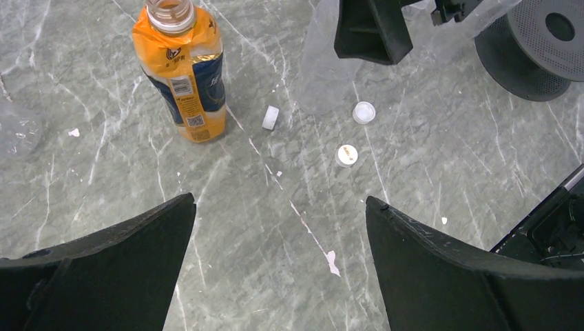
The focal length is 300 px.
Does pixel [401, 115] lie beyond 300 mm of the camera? yes
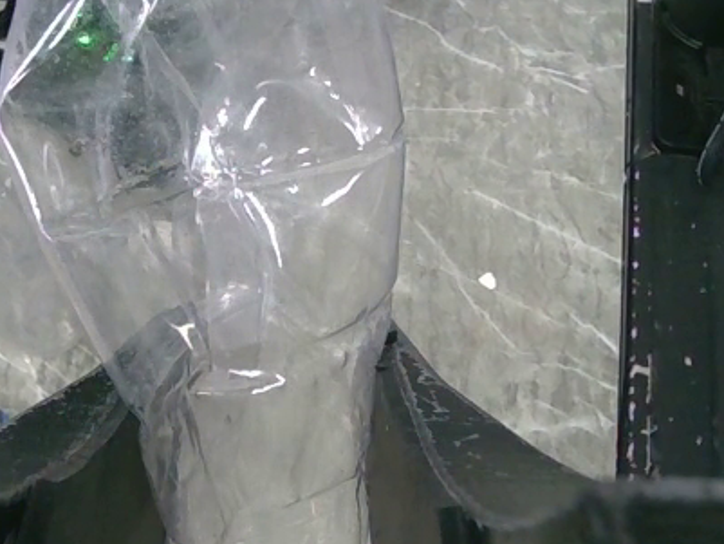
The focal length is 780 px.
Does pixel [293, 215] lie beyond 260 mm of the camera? no
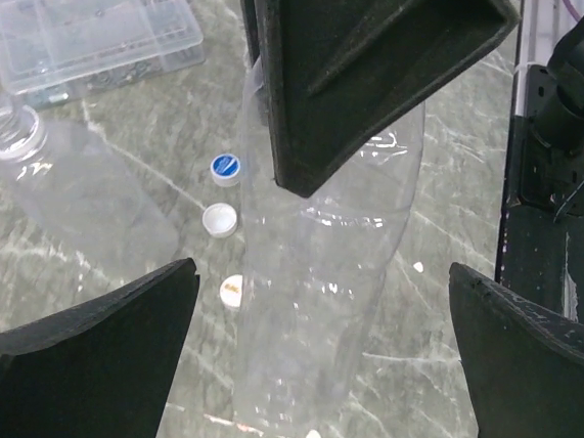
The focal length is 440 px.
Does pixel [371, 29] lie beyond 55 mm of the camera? yes
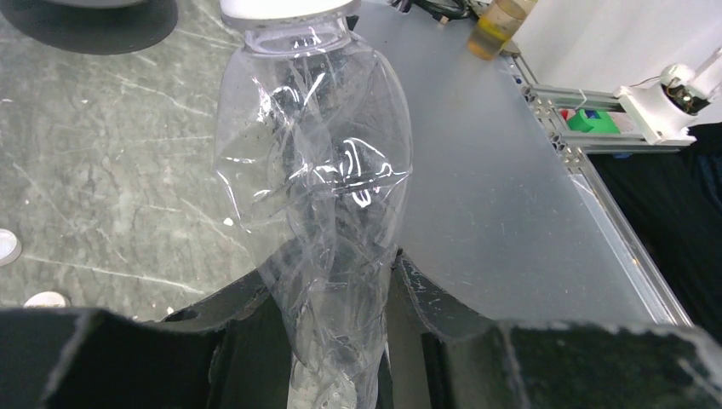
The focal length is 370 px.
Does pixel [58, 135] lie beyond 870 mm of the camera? no
